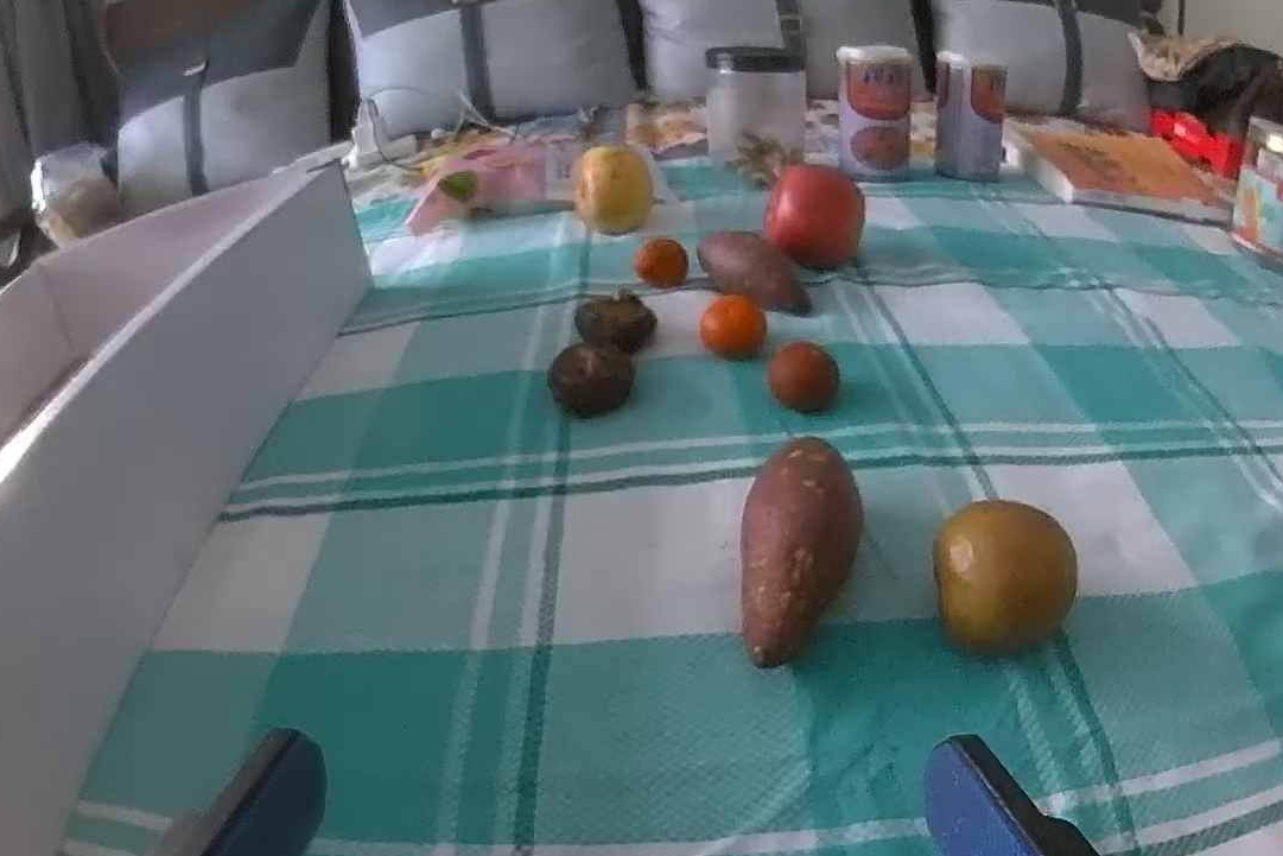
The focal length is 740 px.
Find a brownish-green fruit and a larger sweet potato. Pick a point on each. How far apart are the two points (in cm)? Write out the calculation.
Brownish-green fruit: pixel (1001, 560), depth ≈ 18.8 cm
Larger sweet potato: pixel (804, 501), depth ≈ 22.2 cm
Offset in the image plane ≈ 5.4 cm
Depth offset = 22.2 - 18.8 = 3.4 cm
Distance = sqrt(offset in the image plane^2 + depth offset^2) = sqrt(5.4^2 + 3.4^2) = 6.4 cm
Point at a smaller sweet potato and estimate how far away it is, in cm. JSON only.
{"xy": [737, 260], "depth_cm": 38.2}
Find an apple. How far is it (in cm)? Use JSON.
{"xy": [817, 207], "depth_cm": 38.7}
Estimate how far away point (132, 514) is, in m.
0.24
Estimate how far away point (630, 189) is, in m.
0.47
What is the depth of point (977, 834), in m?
0.09
